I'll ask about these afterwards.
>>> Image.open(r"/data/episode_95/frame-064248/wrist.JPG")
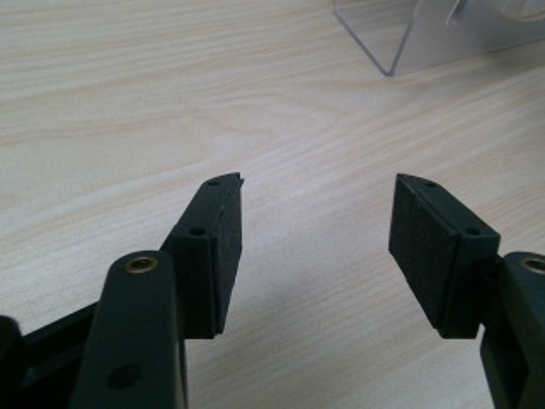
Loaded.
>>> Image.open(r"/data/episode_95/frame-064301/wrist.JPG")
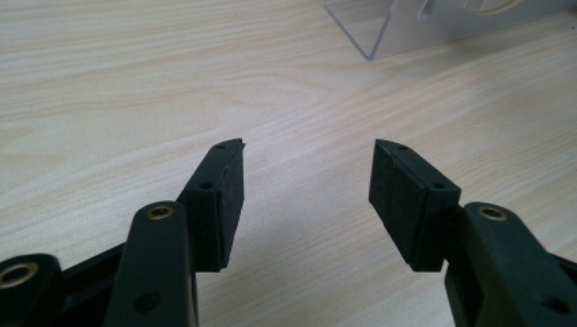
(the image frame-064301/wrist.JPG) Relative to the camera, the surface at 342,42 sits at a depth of 201mm.
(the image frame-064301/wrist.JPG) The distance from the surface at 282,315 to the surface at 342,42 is 171mm.
